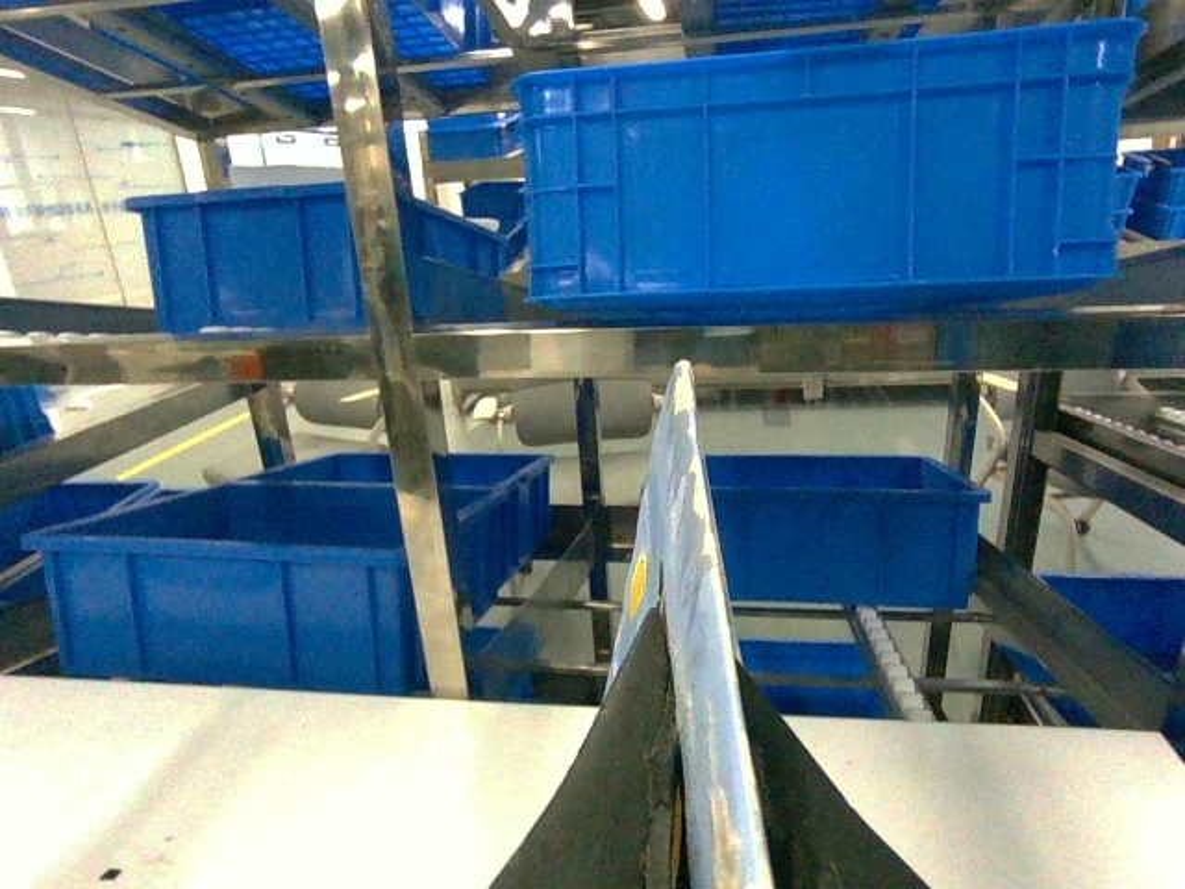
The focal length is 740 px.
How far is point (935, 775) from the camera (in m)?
0.586
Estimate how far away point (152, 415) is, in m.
1.216
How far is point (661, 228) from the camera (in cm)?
53.5
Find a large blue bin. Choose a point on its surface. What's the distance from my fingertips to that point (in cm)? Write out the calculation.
Where the fingertips would meet: at (672, 625), depth ~ 10.1 cm
Large blue bin: at (885, 176), depth ~ 50.7 cm
Ahead = object depth - fingertip depth = 50.7 - 10.1 = 40.6 cm
Right of the fingertips ~ 18.3 cm
Down from the fingertips ~ -21.6 cm
Distance = sqrt(ahead**2 + right**2 + down**2) = sqrt(40.6**2 + 18.3**2 + (-21.6)**2) = 49.5 cm
